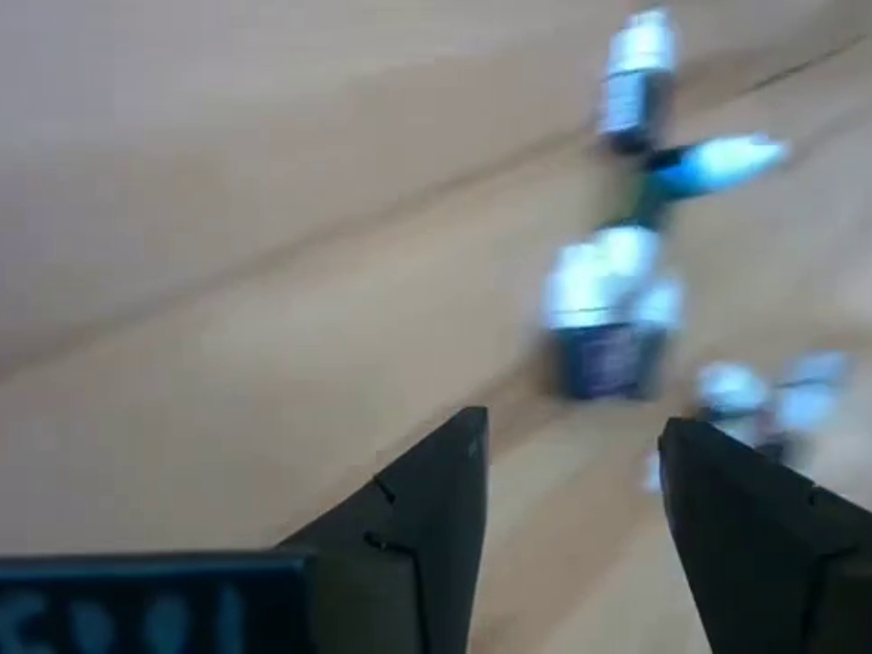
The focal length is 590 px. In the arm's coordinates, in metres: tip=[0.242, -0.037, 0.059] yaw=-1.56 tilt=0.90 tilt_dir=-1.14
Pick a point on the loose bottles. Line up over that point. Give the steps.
Loose bottles: pixel (604, 311)
Spot straight below the gripper: (428, 410)
Gap right in the picture ≈ 0.050 m
Gap up in the picture ≈ 0.023 m
Picture right, in the arm's axes = (cos(yaw), sin(yaw)) = (cos(-1.56), sin(-1.56)) = (0.011, -1.000)
Picture up, in the arm's axes = (-sin(yaw), cos(yaw)) = (1.000, 0.011)
Move = gap right · picture right + gap up · picture up = 0.050 · (0.011, -1.000) + 0.023 · (1.000, 0.011) = (0.024, -0.050) m
Goal = tip + move = (0.242, -0.037) + (0.024, -0.050) = (0.266, -0.087) m
Length of the move = √(0.024² + (-0.050)²) = 0.055 m
Lined up to begin with (within 0.02 m)? 0.055 ≥ 0.02, so no
